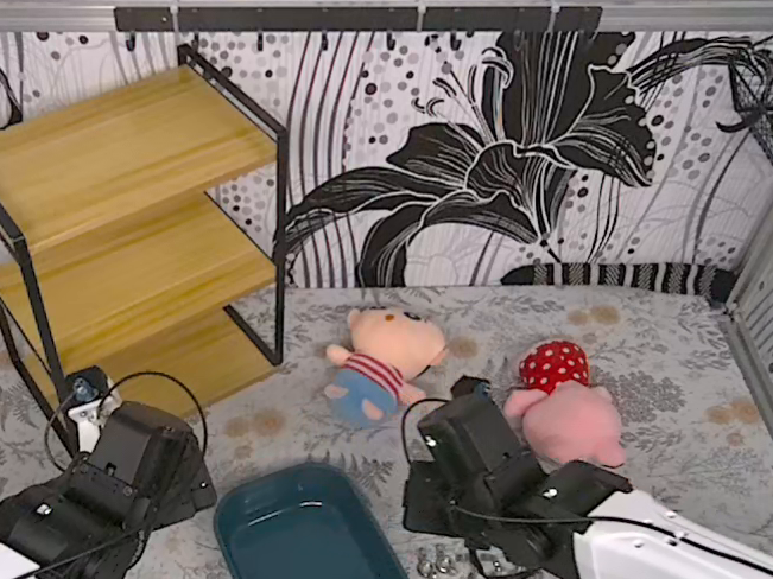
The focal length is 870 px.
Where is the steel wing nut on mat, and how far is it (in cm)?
(437, 566), 96.2 cm
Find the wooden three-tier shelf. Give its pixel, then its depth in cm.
(135, 228), 108.4 cm
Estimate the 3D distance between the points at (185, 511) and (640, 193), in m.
0.788
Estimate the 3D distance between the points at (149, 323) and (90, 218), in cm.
17.6
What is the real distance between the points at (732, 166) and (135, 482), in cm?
92.5
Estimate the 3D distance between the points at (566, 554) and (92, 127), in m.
0.646
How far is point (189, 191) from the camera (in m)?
0.856
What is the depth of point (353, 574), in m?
0.950
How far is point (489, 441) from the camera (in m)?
0.666
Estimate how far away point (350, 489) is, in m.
0.952
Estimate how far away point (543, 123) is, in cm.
108.2
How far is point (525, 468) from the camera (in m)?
0.675
